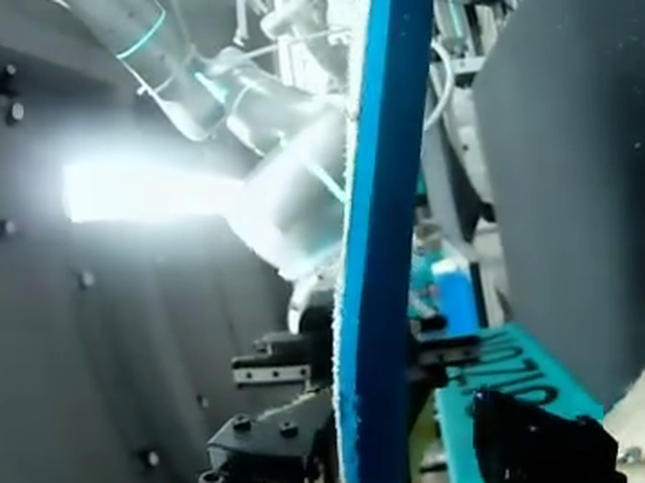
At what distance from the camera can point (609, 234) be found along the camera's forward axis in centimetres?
22.1

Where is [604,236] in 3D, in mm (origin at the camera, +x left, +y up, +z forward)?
(-209, 6, 232)

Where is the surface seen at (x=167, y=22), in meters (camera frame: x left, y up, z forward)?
(0.255, 0.326, 0.482)

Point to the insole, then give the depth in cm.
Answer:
[374,174], 5.0 cm

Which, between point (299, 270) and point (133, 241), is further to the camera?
point (133, 241)

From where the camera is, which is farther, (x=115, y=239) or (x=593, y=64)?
(x=115, y=239)

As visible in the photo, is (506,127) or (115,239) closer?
(506,127)

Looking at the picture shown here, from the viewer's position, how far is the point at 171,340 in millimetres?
3523

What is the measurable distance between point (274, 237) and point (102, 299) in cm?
306.3

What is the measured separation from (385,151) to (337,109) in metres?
0.321

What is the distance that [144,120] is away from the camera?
3.392 meters

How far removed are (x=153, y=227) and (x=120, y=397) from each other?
64.21 inches

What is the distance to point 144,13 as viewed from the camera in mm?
442

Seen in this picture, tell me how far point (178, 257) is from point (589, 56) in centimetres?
417.4

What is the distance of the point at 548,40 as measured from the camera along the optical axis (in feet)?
0.814

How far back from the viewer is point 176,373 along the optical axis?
11.519 feet

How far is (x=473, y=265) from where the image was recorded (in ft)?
4.051

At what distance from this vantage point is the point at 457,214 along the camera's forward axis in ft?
3.868
